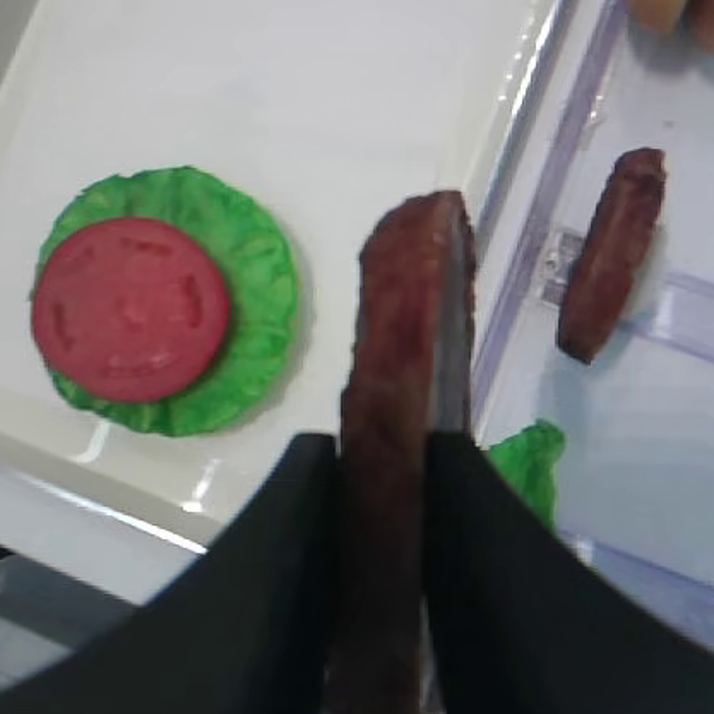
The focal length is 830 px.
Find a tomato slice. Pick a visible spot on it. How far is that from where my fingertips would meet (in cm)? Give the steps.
Where the fingertips would meet: at (380, 486), depth ~ 12.2 cm
Tomato slice: at (129, 300), depth ~ 35.9 cm
Ahead = object depth - fingertip depth = 35.9 - 12.2 = 23.7 cm
Right of the fingertips ~ -10.8 cm
Down from the fingertips ~ -3.2 cm
Distance = sqrt(ahead**2 + right**2 + down**2) = sqrt(23.7**2 + (-10.8)**2 + (-3.2)**2) = 26.2 cm
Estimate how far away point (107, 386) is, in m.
0.353
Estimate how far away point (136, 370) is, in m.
0.354
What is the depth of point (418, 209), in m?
0.125
